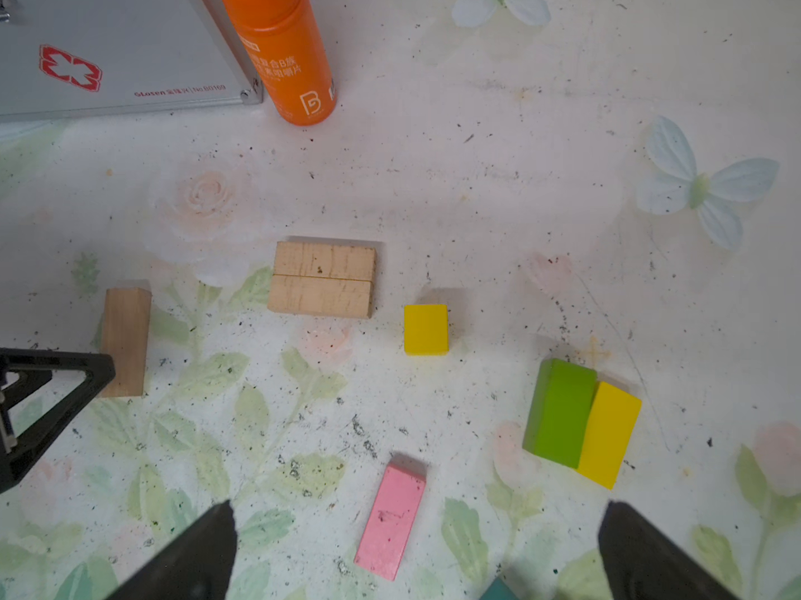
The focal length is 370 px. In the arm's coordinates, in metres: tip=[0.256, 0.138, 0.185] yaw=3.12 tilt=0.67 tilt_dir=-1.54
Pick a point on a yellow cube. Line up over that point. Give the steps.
Yellow cube: at (423, 317)
Spot straight below the gripper: (425, 438)
Offset right in the image ~ -0.001 m
Offset up in the image ~ 0.077 m
Image right, in the arm's axes = (cos(yaw), sin(yaw)) = (cos(3.12), sin(3.12)) = (-1.000, 0.022)
Image up, in the arm's axes = (-sin(yaw), cos(yaw)) = (-0.022, -1.000)
Move = offset right * image right + offset up * image up = -0.001 * (-1.000, 0.022) + 0.077 * (-0.022, -1.000) = (-0.001, -0.077) m
Goal = tip + move = (0.256, 0.138) + (-0.001, -0.077) = (0.255, 0.061) m
Length of the move = sqrt((-0.001)**2 + (-0.077)**2) = 0.077 m
Lined up before the move (within 0.02 m)? 0.077 >= 0.02, so no
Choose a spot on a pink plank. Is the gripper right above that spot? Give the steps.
Pink plank: at (382, 545)
Spot straight below the gripper: (425, 438)
Offset right in the image ~ -0.029 m
Offset up in the image ~ -0.061 m
Image right, in the arm's axes = (cos(yaw), sin(yaw)) = (cos(3.12), sin(3.12)) = (-1.000, 0.022)
Image up, in the arm's axes = (-sin(yaw), cos(yaw)) = (-0.022, -1.000)
Move = offset right * image right + offset up * image up = -0.029 * (-1.000, 0.022) + (-0.061) * (-0.022, -1.000) = (0.030, 0.060) m
Goal = tip + move = (0.256, 0.138) + (0.030, 0.060) = (0.286, 0.198) m
Length of the move = sqrt(0.030**2 + 0.060**2) = 0.067 m
Lined up (within 0.02 m)? 0.067 >= 0.02, so no
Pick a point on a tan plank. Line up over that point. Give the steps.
Tan plank: at (125, 329)
Spot straight below the gripper: (425, 438)
Offset right in the image ~ -0.220 m
Offset up in the image ~ 0.074 m
Image right, in the arm's axes = (cos(yaw), sin(yaw)) = (cos(3.12), sin(3.12)) = (-1.000, 0.022)
Image up, in the arm's axes = (-sin(yaw), cos(yaw)) = (-0.022, -1.000)
Move = offset right * image right + offset up * image up = -0.220 * (-1.000, 0.022) + 0.074 * (-0.022, -1.000) = (0.218, -0.079) m
Goal = tip + move = (0.256, 0.138) + (0.218, -0.079) = (0.474, 0.059) m
Length of the move = sqrt(0.218**2 + (-0.079)**2) = 0.232 m
Lined up before the move (within 0.02 m)? 0.232 >= 0.02, so no
